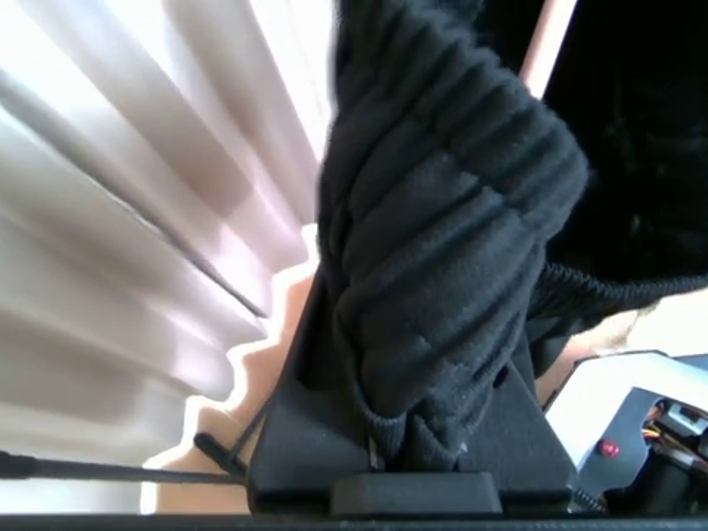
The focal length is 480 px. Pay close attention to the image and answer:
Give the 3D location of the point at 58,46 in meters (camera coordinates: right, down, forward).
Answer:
(-0.400, -0.296, 0.642)

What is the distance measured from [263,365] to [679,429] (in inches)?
40.87

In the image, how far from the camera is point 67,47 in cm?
65.4

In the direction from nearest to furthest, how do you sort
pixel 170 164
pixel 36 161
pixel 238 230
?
pixel 36 161, pixel 170 164, pixel 238 230

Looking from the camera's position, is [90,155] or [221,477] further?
[221,477]

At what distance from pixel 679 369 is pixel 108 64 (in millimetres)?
1181

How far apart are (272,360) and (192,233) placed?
0.56 metres

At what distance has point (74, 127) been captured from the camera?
2.288 feet

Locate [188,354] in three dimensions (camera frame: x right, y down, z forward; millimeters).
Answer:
(-409, 219, 1181)

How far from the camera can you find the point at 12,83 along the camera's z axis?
60.0 centimetres

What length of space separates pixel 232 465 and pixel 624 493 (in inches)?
37.06

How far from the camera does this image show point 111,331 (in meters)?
0.93

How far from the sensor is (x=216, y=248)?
42.08 inches

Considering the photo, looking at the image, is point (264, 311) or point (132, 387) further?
point (264, 311)

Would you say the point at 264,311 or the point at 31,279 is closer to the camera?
the point at 31,279

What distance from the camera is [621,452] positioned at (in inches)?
37.26

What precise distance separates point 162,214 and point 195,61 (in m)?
0.28

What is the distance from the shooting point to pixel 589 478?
3.060 feet

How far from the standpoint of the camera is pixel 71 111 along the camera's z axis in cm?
68.5

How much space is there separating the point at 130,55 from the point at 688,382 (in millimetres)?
1178

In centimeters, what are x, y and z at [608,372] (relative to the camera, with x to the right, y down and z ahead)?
(52.6, 22.1, 100.7)

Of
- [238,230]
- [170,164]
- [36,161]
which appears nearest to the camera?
[36,161]

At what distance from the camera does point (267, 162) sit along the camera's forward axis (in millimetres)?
1138
